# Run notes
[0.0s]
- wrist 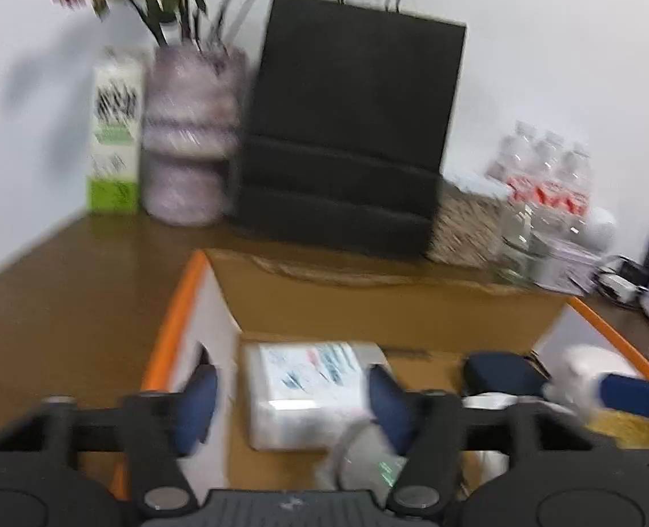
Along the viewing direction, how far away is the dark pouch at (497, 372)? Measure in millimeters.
293
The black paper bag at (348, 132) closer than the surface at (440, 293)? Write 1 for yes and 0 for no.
0
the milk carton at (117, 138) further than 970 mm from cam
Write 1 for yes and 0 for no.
0
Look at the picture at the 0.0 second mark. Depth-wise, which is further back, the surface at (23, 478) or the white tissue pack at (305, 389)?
white tissue pack at (305, 389)
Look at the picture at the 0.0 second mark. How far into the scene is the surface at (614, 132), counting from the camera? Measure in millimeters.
621
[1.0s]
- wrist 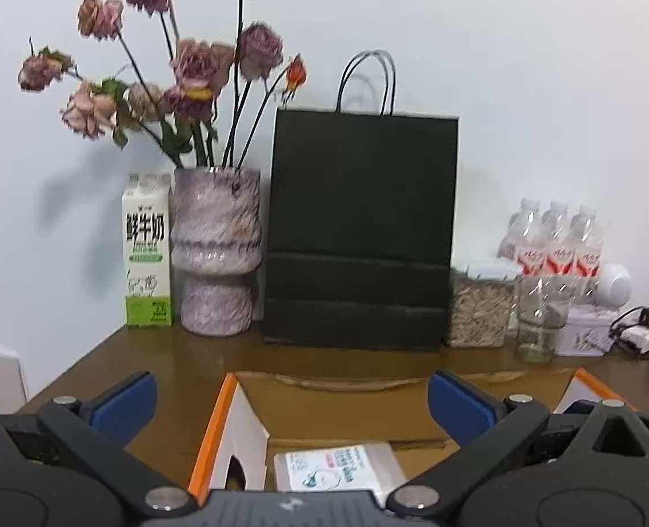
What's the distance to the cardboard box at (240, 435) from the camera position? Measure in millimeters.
288
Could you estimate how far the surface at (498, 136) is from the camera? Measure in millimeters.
641
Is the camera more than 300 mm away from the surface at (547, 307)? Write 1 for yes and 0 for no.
1
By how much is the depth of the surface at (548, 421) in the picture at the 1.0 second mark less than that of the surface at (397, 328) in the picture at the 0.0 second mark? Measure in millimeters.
249
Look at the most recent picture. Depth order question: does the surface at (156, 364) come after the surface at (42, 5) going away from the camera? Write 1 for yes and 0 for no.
0
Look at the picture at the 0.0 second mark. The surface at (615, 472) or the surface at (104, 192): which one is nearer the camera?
surface at (615, 472)
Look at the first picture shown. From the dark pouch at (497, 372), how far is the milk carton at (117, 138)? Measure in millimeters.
526
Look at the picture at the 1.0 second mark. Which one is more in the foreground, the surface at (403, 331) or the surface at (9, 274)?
surface at (403, 331)
